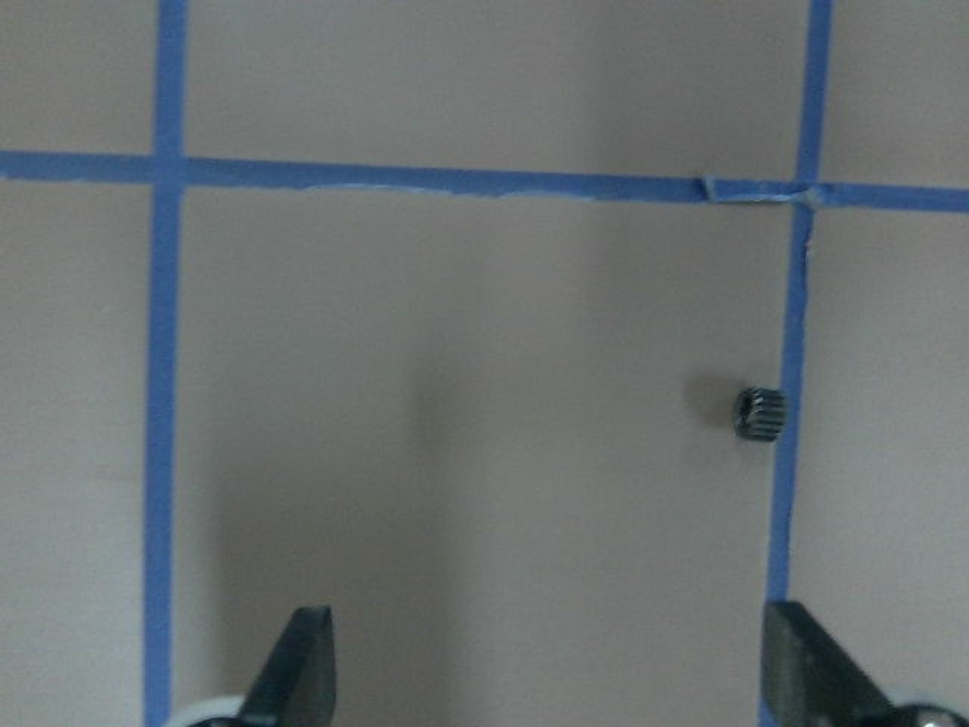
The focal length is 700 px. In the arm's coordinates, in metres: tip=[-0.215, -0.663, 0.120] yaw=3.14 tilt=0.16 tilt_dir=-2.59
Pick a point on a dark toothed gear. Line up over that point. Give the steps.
Dark toothed gear: at (759, 409)
Spot straight below the gripper: (481, 503)
Gap right in the image ≈ 0.113 m
Gap up in the image ≈ 0.034 m
Image right, in the arm's axes = (cos(yaw), sin(yaw)) = (cos(3.14), sin(3.14)) = (-1.000, 0.002)
Image up, in the arm's axes = (-sin(yaw), cos(yaw)) = (-0.002, -1.000)
Move = gap right × image right + gap up × image up = 0.113 × (-1.000, 0.002) + 0.034 × (-0.002, -1.000) = (-0.113, -0.034) m
New position = tip + move = (-0.215, -0.663) + (-0.113, -0.034) = (-0.328, -0.697) m
Length of the move = √((-0.113)² + (-0.034)²) = 0.118 m
Lined up before the move (within 0.02 m)? 0.118 ≥ 0.02, so no
